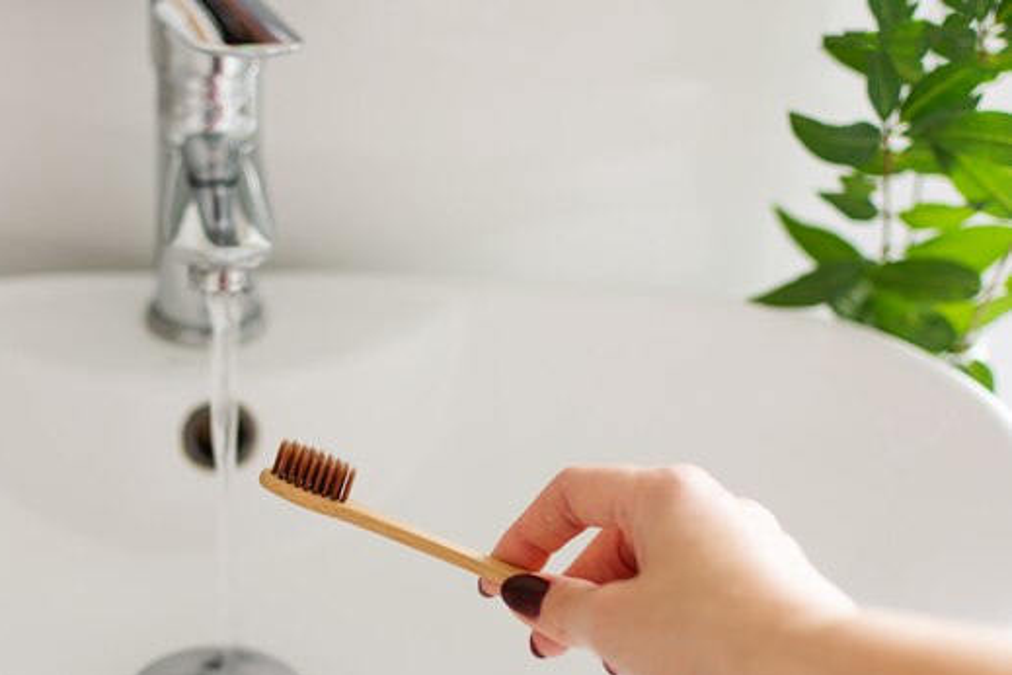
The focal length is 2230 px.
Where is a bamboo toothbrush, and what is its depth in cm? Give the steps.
Location: (334, 492)
Endpoints: (275, 463), (506, 578)
Size in the image = √((506 − 275)² + (578 − 463)²) = 258 px
Actual size ≈ 8.5 cm
Depth = focal length × actual size / size in the image = 2230 × 8.5 / 258 = 73.5 cm
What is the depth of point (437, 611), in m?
0.920
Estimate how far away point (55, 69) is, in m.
0.967
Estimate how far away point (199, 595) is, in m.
0.936
